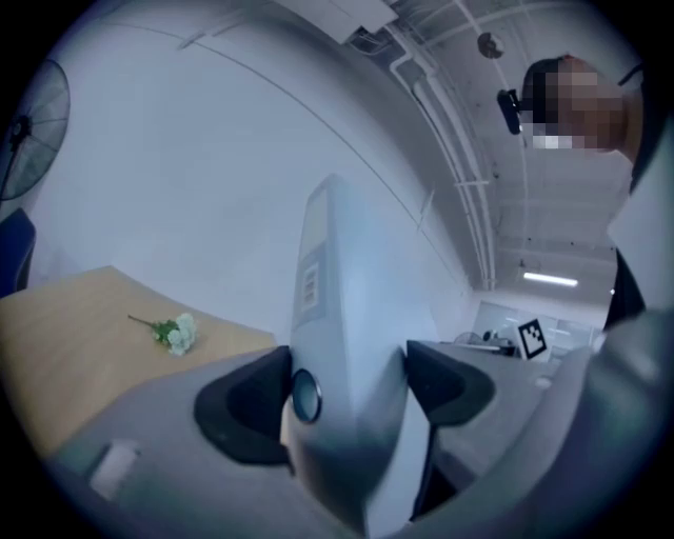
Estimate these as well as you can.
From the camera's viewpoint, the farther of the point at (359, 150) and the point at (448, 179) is the point at (448, 179).
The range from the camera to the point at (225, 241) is 68 centimeters.
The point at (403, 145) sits 139 centimeters from the camera.
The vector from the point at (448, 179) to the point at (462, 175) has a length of 65 centimeters.
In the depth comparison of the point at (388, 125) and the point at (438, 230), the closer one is the point at (388, 125).
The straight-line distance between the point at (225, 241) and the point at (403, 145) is 184 centimeters.
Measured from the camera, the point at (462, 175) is 129 centimeters away.
